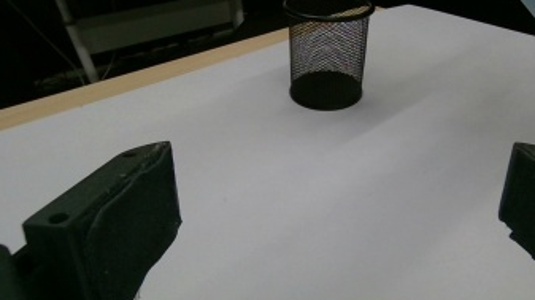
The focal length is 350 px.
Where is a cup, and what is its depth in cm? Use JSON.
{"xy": [323, 48], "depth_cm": 32.7}
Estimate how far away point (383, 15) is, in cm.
62.6
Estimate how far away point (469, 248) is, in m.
0.23
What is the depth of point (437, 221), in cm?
25.2
